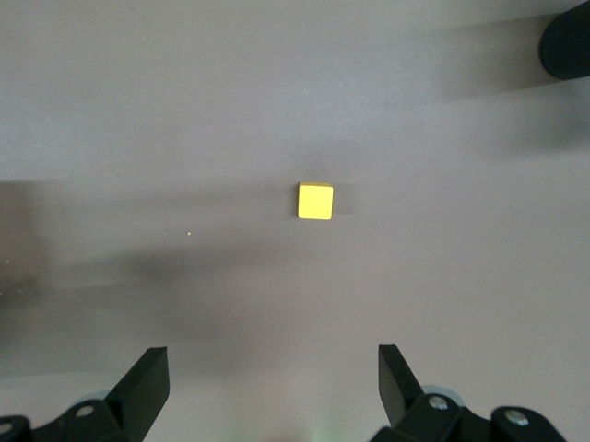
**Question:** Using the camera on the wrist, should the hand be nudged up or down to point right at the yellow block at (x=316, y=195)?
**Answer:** Seen from the hand camera, aiming at the yellow block at (x=316, y=195) calls for a shift up.

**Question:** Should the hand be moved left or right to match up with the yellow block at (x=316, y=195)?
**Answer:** The yellow block at (x=316, y=195) is positioned to the gripper's right.

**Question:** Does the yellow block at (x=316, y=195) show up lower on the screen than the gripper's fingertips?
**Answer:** No.

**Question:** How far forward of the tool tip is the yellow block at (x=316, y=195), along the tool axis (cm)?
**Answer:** Moving straight along its axis, the tool tip reaches the level of the yellow block at (x=316, y=195) after 36.9 centimetres.

